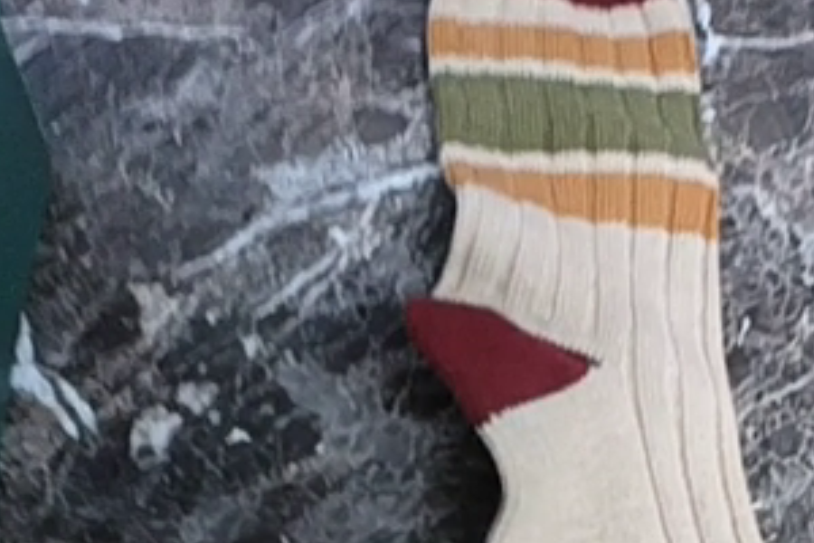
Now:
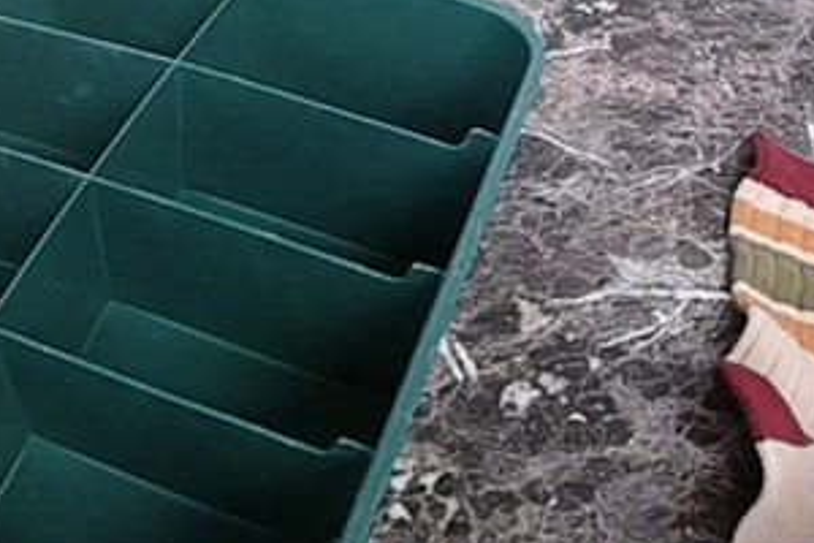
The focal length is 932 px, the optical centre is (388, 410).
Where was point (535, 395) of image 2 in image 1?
[176, 422]
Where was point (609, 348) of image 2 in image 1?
[269, 314]
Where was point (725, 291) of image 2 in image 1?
[433, 163]
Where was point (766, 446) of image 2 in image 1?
[492, 428]
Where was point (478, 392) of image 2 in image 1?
[101, 445]
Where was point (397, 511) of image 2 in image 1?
out of view
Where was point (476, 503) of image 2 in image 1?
out of view
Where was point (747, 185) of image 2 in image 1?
out of view
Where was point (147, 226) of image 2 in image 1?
out of view
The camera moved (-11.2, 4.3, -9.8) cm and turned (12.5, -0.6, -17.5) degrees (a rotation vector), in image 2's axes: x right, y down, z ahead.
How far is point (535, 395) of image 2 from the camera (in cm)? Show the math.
In image 1: (176, 422)
Lens distortion: small
Corrected for the turn = (176, 422) rotated by (-12.5, 0.6, 17.5) degrees = (157, 561)
Parallax in x = 157 - 535 = -378 px
Pixels from centre = 157 - 388 = -231 px
Depth = (focal length · move right - pixels from centre · move ahead) / parallax = (932 · (-11.2) - (-231) · (-9.8)) / (-378) = (-10438.4 - 2263.8) / (-378) = -12702.2 / (-378) = 33.6 cm
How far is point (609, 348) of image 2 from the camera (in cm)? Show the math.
In image 1: (269, 314)
Lens distortion: small
Corrected for the turn = (269, 314) rotated by (-12.5, 0.6, 17.5) degrees = (282, 485)
Parallax in x = 282 - 609 = -327 px
Pixels from centre = 282 - 388 = -106 px
Depth = (focal length · move right - pixels from centre · move ahead) / parallax = (932 · (-11.2) - (-106) · (-9.8)) / (-327) = (-10438.4 - 1038.8) / (-327) = -11477.2 / (-327) = 35.1 cm
